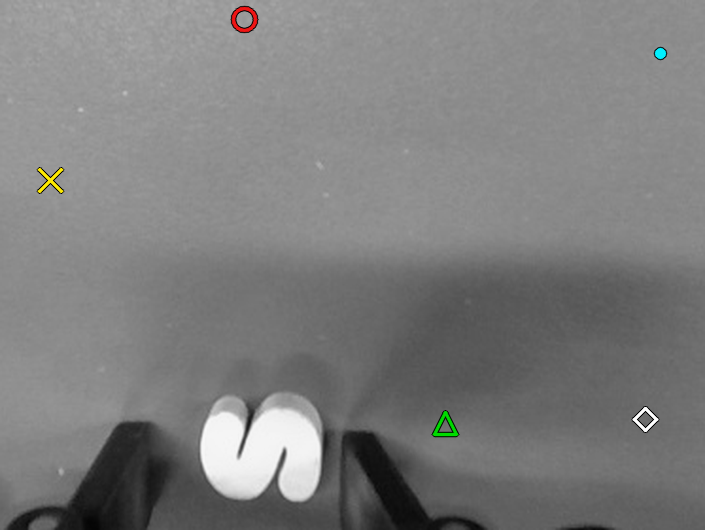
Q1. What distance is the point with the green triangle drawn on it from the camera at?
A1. 15.8 cm.

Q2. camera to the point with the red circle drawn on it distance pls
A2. 14.0 cm.

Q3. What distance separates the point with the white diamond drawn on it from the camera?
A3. 15.8 cm.

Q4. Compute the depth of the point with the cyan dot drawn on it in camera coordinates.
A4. 14.2 cm.

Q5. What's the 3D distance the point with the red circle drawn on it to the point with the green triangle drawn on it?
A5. 9.2 cm.

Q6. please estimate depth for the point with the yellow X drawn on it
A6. 14.7 cm.

